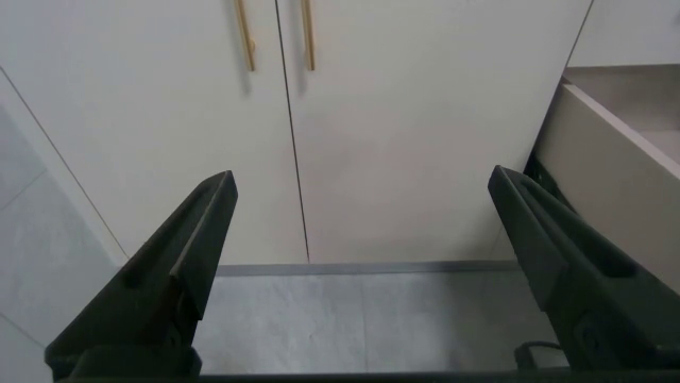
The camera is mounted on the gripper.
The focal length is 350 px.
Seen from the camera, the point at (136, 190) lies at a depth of 61.7 centimeters.
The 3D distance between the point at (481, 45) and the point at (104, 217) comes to 71.5 centimeters.
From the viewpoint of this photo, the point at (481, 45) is 46.8 centimeters away.
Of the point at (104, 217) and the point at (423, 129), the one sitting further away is the point at (104, 217).
